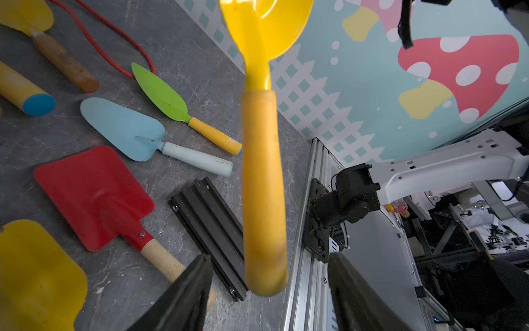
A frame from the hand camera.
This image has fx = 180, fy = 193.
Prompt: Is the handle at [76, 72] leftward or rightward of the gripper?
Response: Measured against the claw, the handle at [76, 72] lies left.

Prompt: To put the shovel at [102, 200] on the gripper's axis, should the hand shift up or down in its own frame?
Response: In the gripper frame, pointing straight at the shovel at [102, 200] requires the gripper to move down.

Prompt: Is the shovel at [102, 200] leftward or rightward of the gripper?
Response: Measured against the claw, the shovel at [102, 200] lies left.

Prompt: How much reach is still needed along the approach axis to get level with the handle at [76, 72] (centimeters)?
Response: Along the tool axis, the handle at [76, 72] sits beyond the tool tip by 18.3cm.

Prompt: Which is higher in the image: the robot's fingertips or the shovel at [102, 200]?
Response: The shovel at [102, 200] is higher in the image.

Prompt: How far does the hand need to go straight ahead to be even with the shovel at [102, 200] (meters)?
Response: The gripper's remaining advance to be level with the shovel at [102, 200] is 0.094m.

